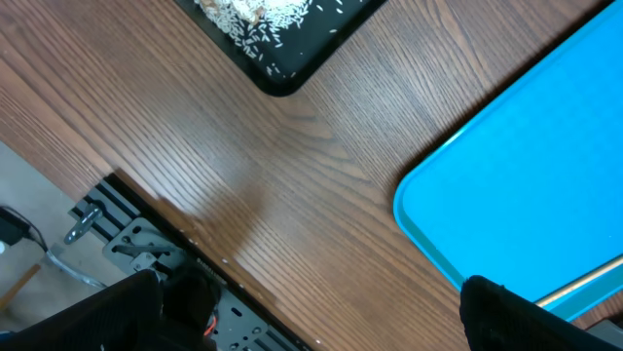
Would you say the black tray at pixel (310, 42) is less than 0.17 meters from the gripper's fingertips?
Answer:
no
